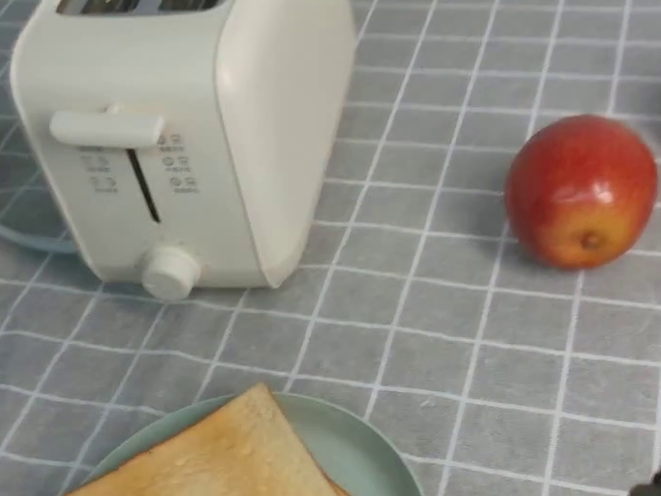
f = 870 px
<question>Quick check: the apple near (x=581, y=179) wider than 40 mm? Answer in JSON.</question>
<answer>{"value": true}</answer>
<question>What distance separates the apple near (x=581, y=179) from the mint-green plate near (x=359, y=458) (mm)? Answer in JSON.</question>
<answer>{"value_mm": 183}</answer>
